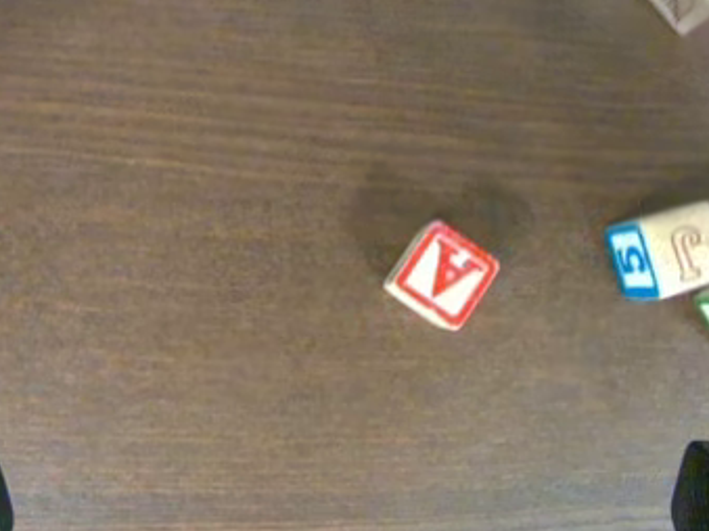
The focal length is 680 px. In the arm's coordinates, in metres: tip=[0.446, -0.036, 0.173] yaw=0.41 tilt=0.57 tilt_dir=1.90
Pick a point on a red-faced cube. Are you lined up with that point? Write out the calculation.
Red-faced cube: at (440, 276)
Spot straight below the gripper: (320, 379)
Offset right in the image ≈ 0.044 m
Offset up in the image ≈ 0.040 m
Image right, in the arm's axes = (cos(yaw), sin(yaw)) = (cos(0.41), sin(0.41)) = (0.917, 0.399)
Image up, in the arm's axes = (-sin(yaw), cos(yaw)) = (-0.399, 0.917)
Move = offset right * image right + offset up * image up = 0.044 * (0.917, 0.399) + 0.040 * (-0.399, 0.917) = (0.024, 0.054) m
New position = tip + move = (0.446, -0.036) + (0.024, 0.054) = (0.470, 0.018) m
Length of the move = sqrt(0.024^2 + 0.054^2) = 0.059 m
Lined up (within 0.02 m)? 0.059 >= 0.02, so no
